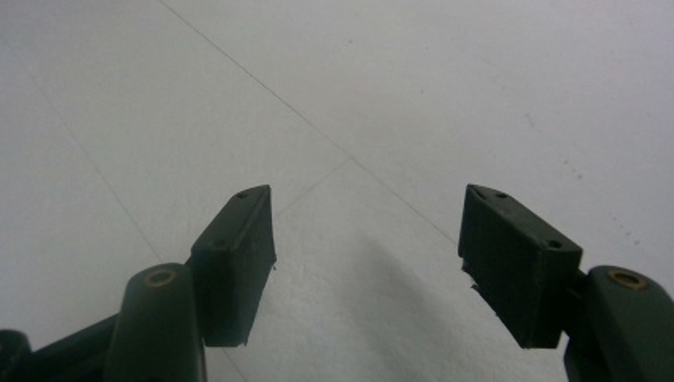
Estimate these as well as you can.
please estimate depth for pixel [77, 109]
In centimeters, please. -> 18.3 centimeters
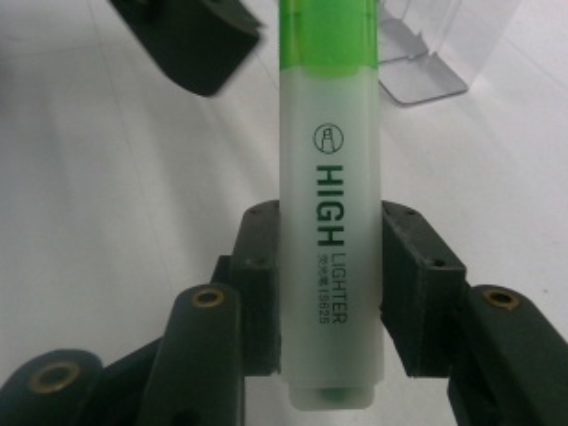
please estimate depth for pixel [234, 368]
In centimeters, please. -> 5.3 centimeters
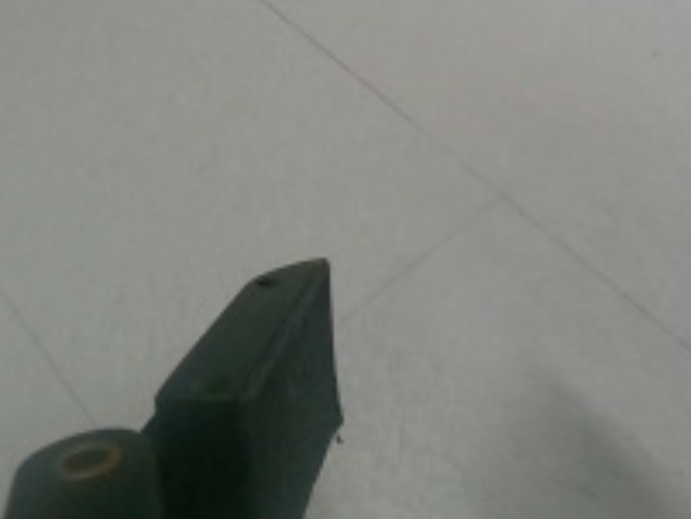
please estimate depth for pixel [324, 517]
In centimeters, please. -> 13.3 centimeters
